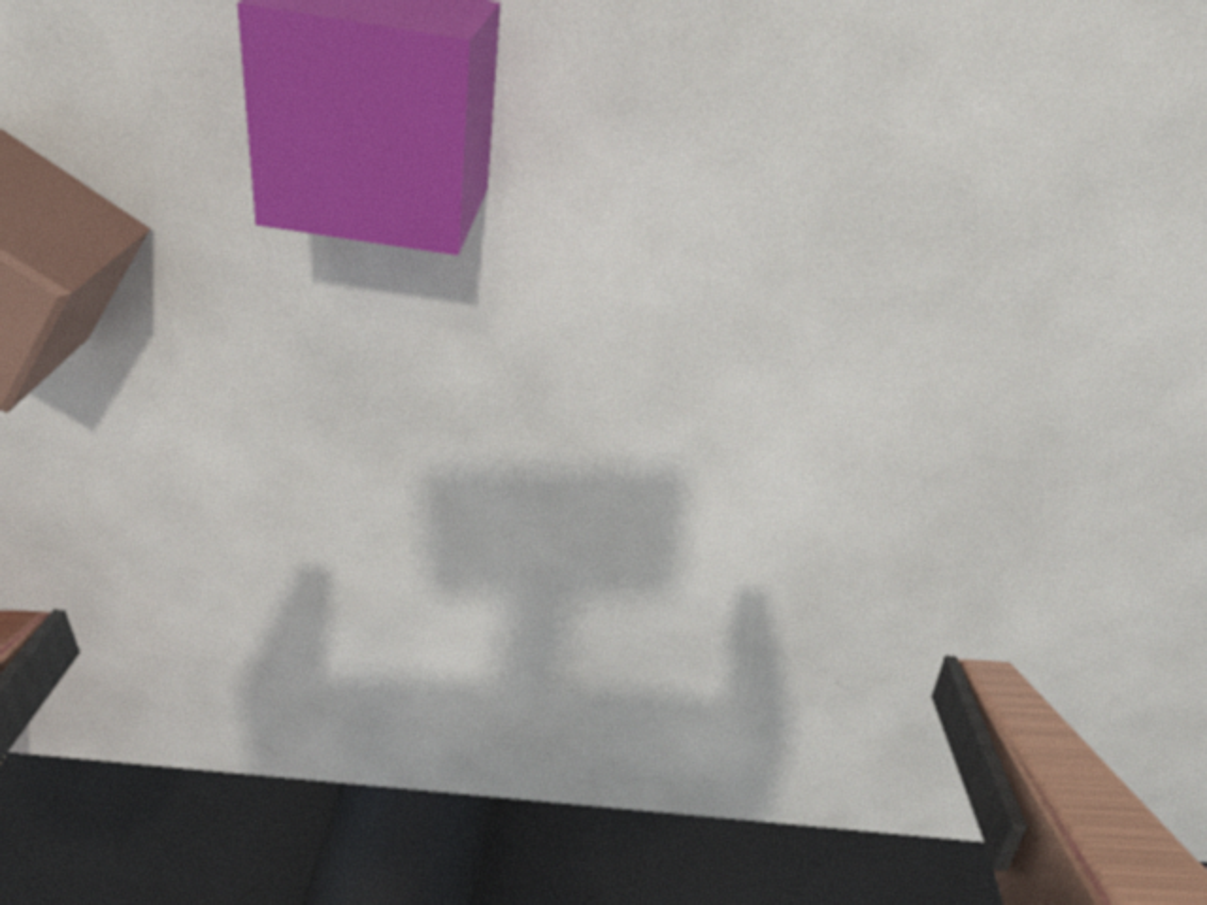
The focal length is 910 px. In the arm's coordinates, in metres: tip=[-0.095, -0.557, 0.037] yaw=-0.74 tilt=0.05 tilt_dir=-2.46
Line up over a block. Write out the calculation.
Block: pixel (370, 115)
Spot straight below the gripper: (573, 256)
Offset right in the picture ≈ -0.030 m
Offset up in the picture ≈ 0.034 m
Picture right, in the arm's axes = (cos(yaw), sin(yaw)) = (cos(-0.74), sin(-0.74)) = (0.738, -0.674)
Picture up, in the arm's axes = (-sin(yaw), cos(yaw)) = (0.674, 0.738)
Move = offset right * picture right + offset up * picture up = -0.030 * (0.738, -0.674) + 0.034 * (0.674, 0.738) = (0.001, 0.045) m
Target = tip + move = (-0.095, -0.557) + (0.001, 0.045) = (-0.094, -0.512) m
Distance to move = sqrt(0.001^2 + 0.045^2) = 0.045 m
Lined up to begin with (within 0.02 m)? 0.045 >= 0.02, so no
